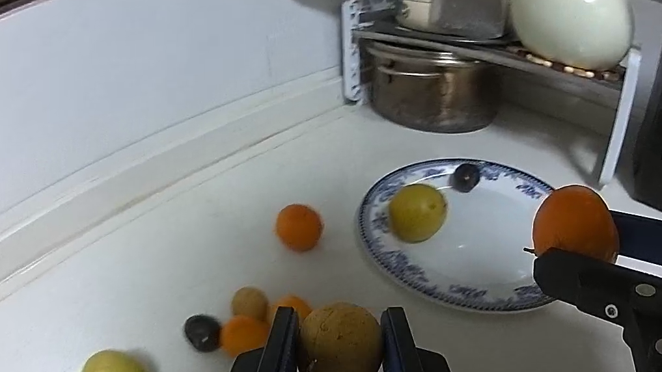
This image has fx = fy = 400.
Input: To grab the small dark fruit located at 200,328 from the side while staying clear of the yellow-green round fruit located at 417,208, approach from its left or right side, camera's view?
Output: Left
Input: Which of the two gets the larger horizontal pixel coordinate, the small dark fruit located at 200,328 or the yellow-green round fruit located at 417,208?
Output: The yellow-green round fruit
